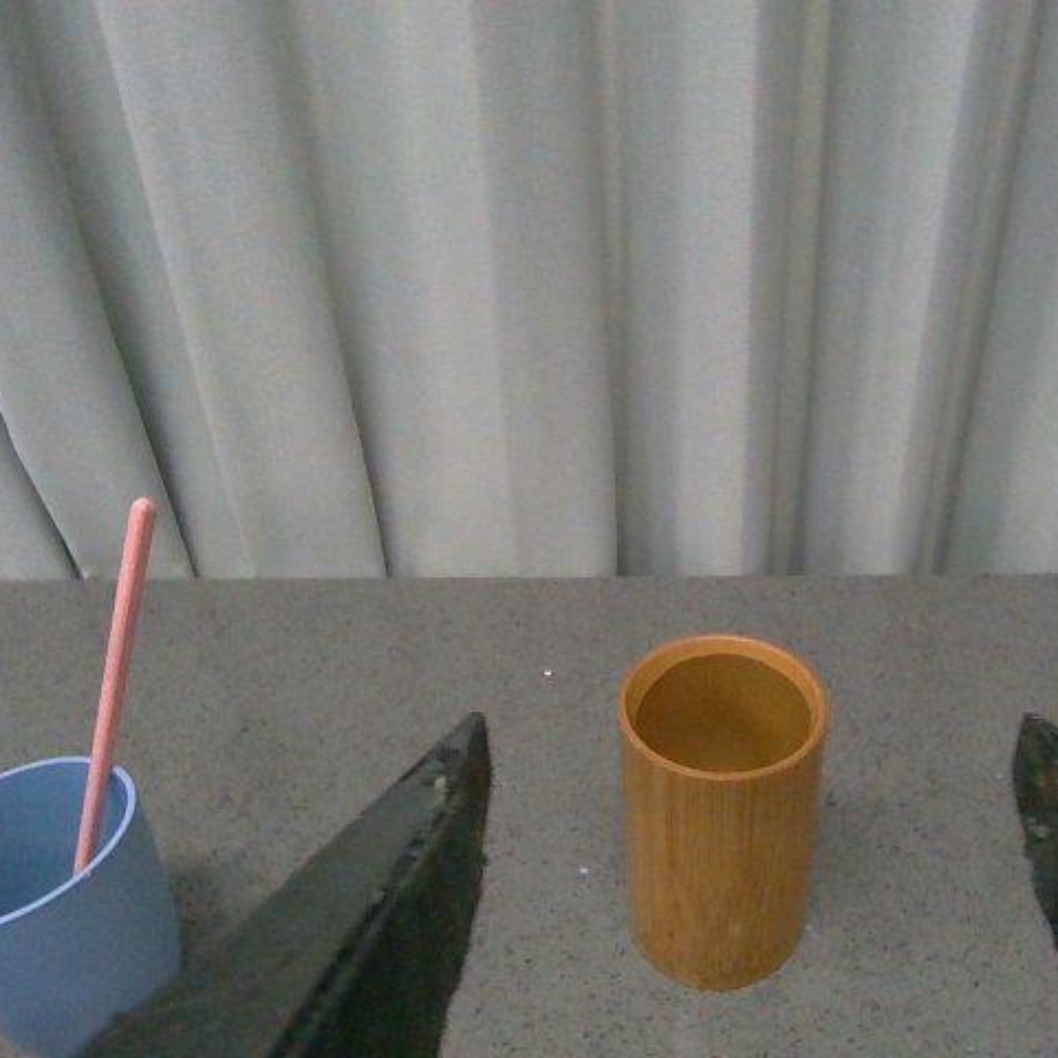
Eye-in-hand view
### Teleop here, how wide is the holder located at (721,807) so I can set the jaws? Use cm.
approx. 7.4 centimetres

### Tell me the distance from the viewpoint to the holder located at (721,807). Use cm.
approx. 30.9 centimetres

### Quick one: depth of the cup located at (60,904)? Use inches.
approx. 11.5 inches

